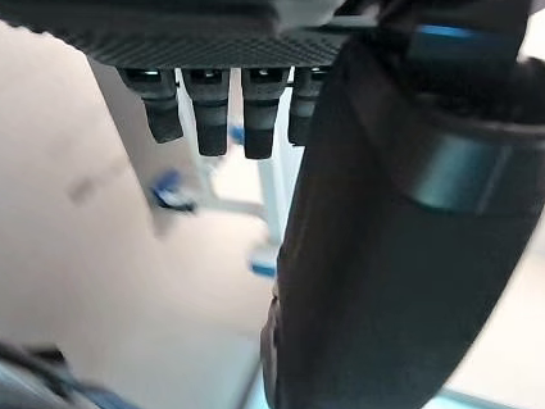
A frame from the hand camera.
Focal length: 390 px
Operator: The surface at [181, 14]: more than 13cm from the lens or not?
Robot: No.
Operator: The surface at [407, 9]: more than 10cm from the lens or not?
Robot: No.
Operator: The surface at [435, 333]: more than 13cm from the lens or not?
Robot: No.
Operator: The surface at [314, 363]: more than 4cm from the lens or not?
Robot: Yes.
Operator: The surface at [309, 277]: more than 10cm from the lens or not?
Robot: No.
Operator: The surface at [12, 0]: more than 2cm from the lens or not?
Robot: Yes.
